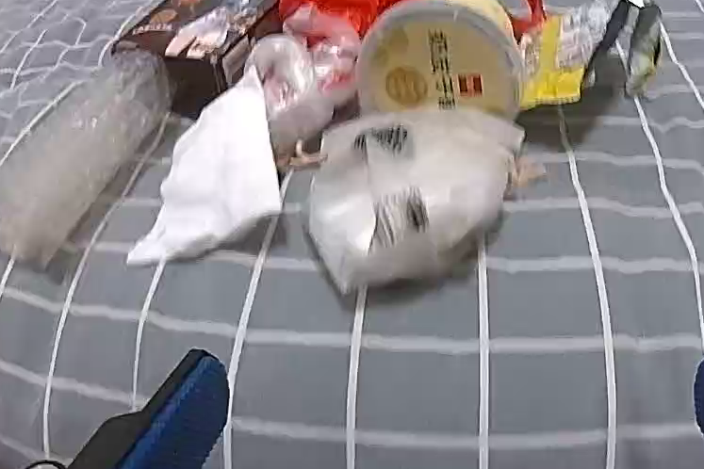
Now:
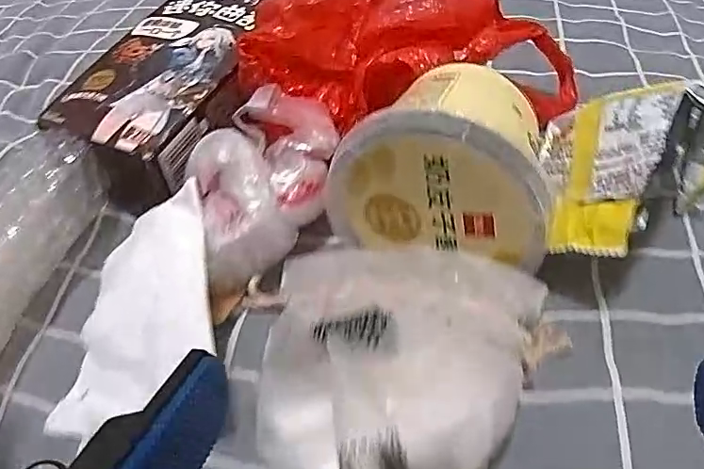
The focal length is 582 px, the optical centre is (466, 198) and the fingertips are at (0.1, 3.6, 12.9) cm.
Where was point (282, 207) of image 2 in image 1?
[322, 89]
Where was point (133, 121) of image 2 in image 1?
[198, 39]
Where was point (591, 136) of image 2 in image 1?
[554, 34]
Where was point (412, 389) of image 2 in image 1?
[427, 172]
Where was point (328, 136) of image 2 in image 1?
[354, 41]
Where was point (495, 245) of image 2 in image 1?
[482, 100]
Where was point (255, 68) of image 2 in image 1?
[294, 0]
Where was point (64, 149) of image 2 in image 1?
[139, 64]
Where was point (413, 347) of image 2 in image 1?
[426, 152]
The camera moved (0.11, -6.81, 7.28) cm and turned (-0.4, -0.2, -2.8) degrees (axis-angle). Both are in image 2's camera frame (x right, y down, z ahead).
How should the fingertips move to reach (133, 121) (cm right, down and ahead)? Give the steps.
Same point in image 1: (198, 39)
Lens distortion: too large to triangulate
Estimated depth ≈ 23.5 cm
Right of the camera ≈ -15.4 cm
Down from the camera ≈ -3.5 cm
Offset = (right, down, depth) - fingertips = (-15.4, -3.5, 23.5) - (0.1, 3.6, 12.9) = (-15.5, -7.1, 10.6) cm
Between the fingers? no
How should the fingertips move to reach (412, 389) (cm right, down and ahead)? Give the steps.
Same point in image 1: (427, 172)
Lens distortion: small
Without the rotation = (427, 172) rotated by (0.4, 0.2, 2.8) degrees = (430, 166)
Parallax in y = 166 - 389 = -223 px
Pixels from centre = 166 - 198 = -32 px
Depth = (focal length × move down - pixels from centre × move ahead) / parallax = (582 × (-6.81) - (-32) × 7.28) / (-223) = (-3963.42 - (-232.96)) / (-223) = -3730.46 / (-223) = 16.7 cm
Right of the camera ≈ -1.6 cm
Down from the camera ≈ 5.7 cm
Offset = (right, down, depth) - fingertips = (-1.6, 5.7, 16.7) - (0.1, 3.6, 12.9) = (-1.7, 2.1, 3.8) cm
Between the fingers? no
